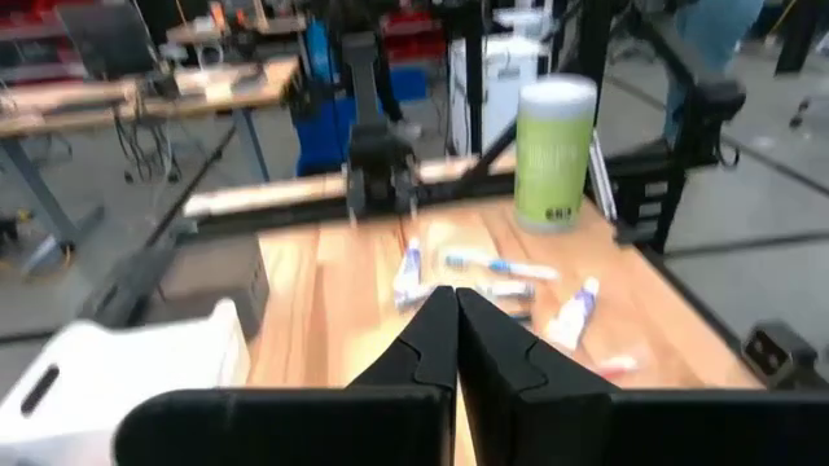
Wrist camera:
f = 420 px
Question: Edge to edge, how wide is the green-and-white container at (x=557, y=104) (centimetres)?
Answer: 10.0cm

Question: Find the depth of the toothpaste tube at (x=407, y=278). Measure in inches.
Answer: 23.3in

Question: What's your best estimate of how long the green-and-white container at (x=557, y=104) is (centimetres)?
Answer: 23.3cm

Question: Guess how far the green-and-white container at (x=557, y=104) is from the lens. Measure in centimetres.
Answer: 55.3cm

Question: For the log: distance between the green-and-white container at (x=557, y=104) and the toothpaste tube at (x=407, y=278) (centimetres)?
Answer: 31.1cm

